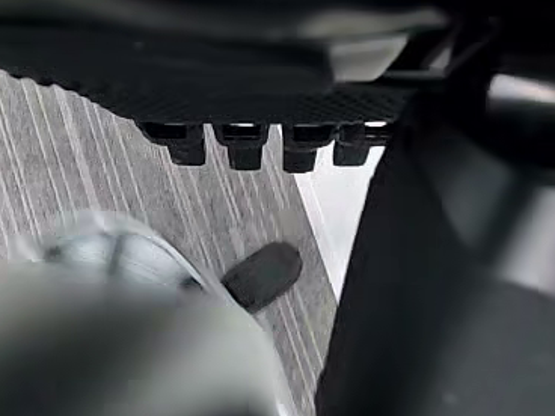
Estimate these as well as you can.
The distance from the surface at (383, 95) to the surface at (400, 142) is 0.4 in.
Seen from the camera, the surface at (400, 142) lies at a depth of 2.1 in.
Between the surface at (383, 95) and the surface at (303, 348), the nearer to the camera turns out to be the surface at (383, 95).
The depth of the surface at (409, 344) is 1.9 in.
The offset in depth of the surface at (32, 392) relative to the surface at (432, 235) is 0.9 in.
The distance between the lens and the surface at (8, 385) is 2.7 in.
